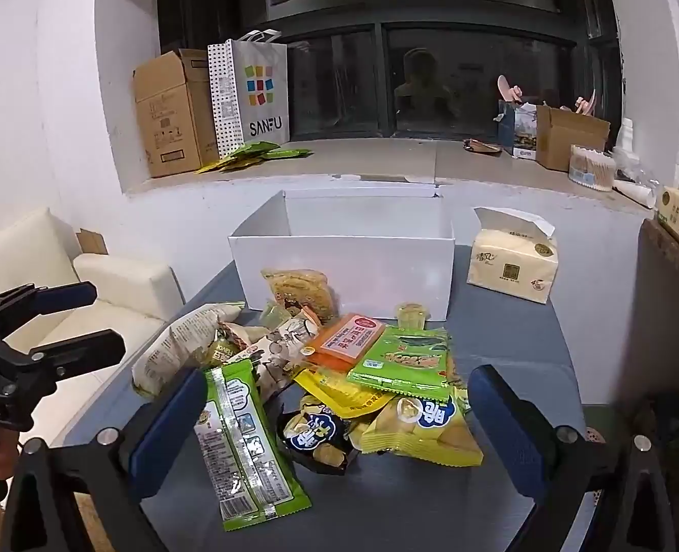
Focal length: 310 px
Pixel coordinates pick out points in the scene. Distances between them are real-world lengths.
how far pixel column 468, row 83 from pixel column 161, row 200
Tell me briefly.
Roughly 103.4 cm in a straight line.

What is the distance between the camera and pixel column 263, row 303? Tell me briefly.
About 44.5 cm.

Guess how far pixel column 366, row 540 is from the lens. Tell me briefly.
Around 18.3 cm.

Distance from pixel column 366, row 540 to pixel column 279, row 230? Tell me briefly.
approx 49.2 cm

Depth reading at pixel column 333, row 361? Answer in a sentence.
Pixel column 333, row 361 sits about 28.1 cm away.

depth of pixel column 161, row 200
Answer in a sentence.
Pixel column 161, row 200 sits about 76.4 cm away.

Give an estimate of the distance between pixel column 333, row 361 and pixel column 263, row 303. Tell me briefly.
roughly 19.8 cm

I want to know how far pixel column 279, row 230 is from the camera. Tell me briefly.
Estimated at 55.7 cm.

